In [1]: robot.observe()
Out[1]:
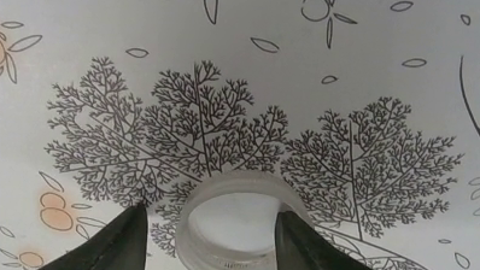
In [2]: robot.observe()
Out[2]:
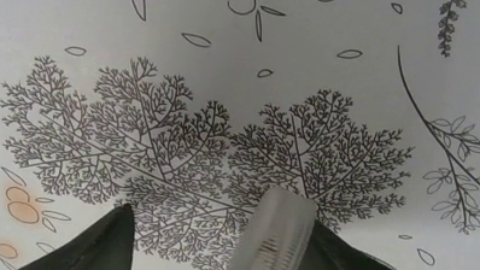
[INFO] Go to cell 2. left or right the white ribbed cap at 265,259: right
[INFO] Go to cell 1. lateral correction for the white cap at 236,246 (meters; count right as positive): 0.01
